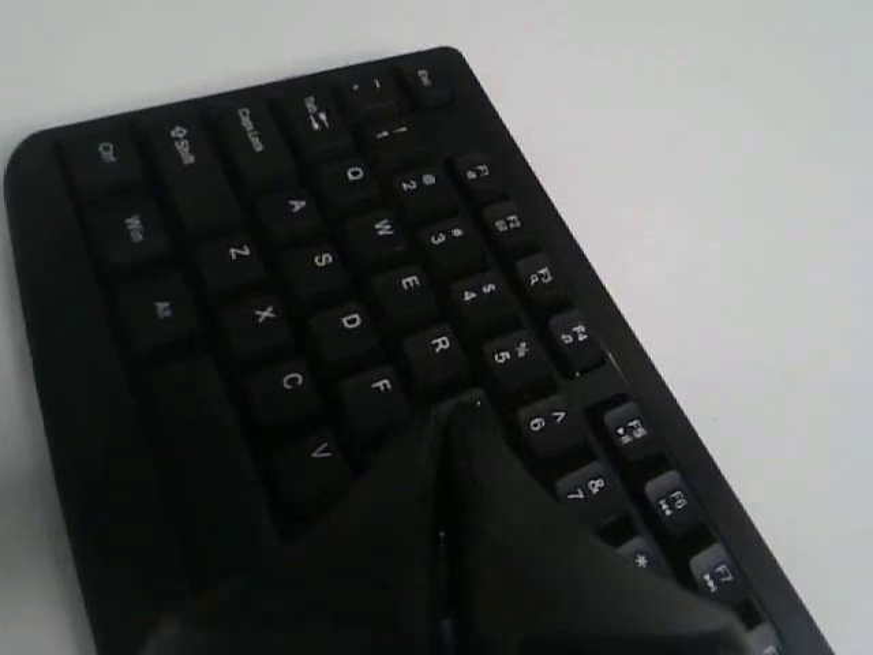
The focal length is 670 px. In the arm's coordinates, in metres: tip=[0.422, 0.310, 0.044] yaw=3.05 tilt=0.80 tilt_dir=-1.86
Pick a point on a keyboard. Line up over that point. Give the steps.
Keyboard: pixel (268, 272)
Going straight down, the gripper lands at: (405, 514)
Error right in the image ≈ -0.038 m
Error up in the image ≈ 0.059 m
Image right, in the arm's axes = (cos(yaw), sin(yaw)) = (cos(3.05), sin(3.05)) = (-0.996, 0.091)
Image up, in the arm's axes = (-sin(yaw), cos(yaw)) = (-0.091, -0.996)
Move = error right × image right + error up × image up = -0.038 × (-0.996, 0.091) + 0.059 × (-0.091, -0.996) = (0.032, -0.062) m
Goal = tip + move = (0.422, 0.310) + (0.032, -0.062) = (0.454, 0.248) m
Length of the move = √(0.032² + (-0.062)²) = 0.070 m
Lined up to begin with (within 0.02 m)? 0.070 ≥ 0.02, so no
